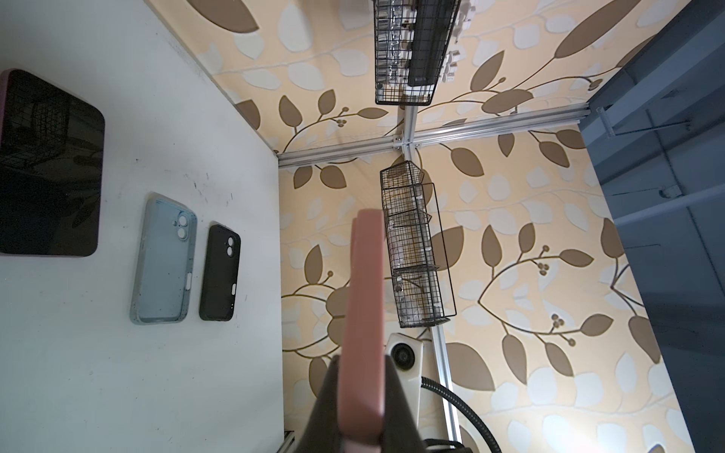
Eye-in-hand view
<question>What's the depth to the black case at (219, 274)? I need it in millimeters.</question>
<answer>Roughly 439 mm</answer>
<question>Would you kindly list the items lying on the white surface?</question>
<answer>A dark-screened phone, a pale blue case and a black case</answer>
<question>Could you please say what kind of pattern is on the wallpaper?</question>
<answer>Leaves and branches</answer>
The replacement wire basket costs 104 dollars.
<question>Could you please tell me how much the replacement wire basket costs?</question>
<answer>The replacement wire basket costs 104 dollars.</answer>
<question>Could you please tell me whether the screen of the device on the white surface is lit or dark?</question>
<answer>Dark</answer>
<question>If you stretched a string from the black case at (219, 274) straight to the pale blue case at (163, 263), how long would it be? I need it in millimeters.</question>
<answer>Roughly 112 mm</answer>
